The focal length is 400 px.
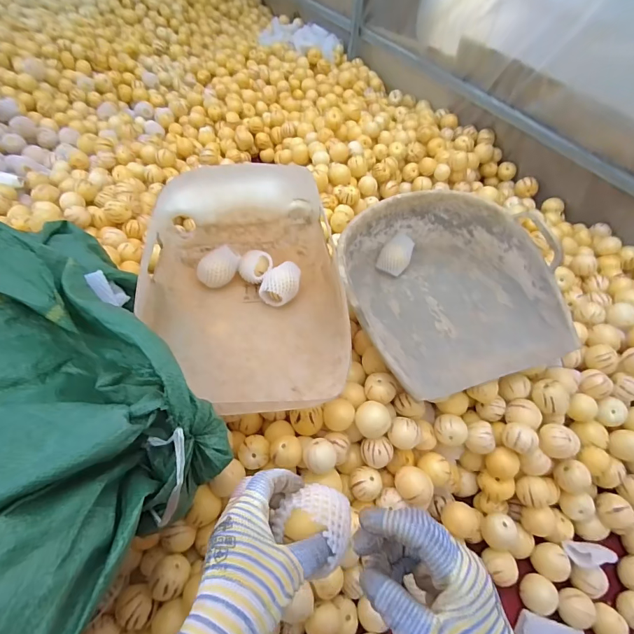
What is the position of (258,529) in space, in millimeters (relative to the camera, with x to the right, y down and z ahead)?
(-46, 166, 311)

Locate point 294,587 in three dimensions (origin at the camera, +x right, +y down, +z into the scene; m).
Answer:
(-0.017, 0.198, 0.291)

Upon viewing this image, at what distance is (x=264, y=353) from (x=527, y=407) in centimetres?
50.7

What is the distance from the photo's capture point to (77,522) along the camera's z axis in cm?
38.1

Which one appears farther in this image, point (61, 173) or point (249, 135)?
point (249, 135)

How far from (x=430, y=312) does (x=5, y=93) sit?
1603 mm

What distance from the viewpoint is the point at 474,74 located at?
135.7 centimetres

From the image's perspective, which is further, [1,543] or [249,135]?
[249,135]

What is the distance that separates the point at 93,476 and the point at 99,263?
0.397 meters

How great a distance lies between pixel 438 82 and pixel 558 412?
4.468 ft

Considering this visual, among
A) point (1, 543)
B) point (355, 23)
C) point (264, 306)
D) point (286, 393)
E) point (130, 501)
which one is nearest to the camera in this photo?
point (1, 543)

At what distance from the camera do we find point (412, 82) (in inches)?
66.34

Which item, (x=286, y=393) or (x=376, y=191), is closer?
(x=286, y=393)

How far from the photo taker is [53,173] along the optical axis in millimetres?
1206

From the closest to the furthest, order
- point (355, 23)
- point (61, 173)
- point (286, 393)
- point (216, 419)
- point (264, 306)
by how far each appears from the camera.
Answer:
point (216, 419), point (286, 393), point (264, 306), point (61, 173), point (355, 23)

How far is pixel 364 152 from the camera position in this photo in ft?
4.353

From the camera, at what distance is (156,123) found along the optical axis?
150.0cm

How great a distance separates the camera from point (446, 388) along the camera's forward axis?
0.717 m

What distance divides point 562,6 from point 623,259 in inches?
28.40

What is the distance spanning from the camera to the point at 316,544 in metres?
0.321

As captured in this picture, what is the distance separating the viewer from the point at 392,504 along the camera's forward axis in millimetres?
673

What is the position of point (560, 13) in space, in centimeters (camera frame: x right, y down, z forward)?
(68.3, -85.0, 111.3)

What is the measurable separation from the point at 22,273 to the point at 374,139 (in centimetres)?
116.0
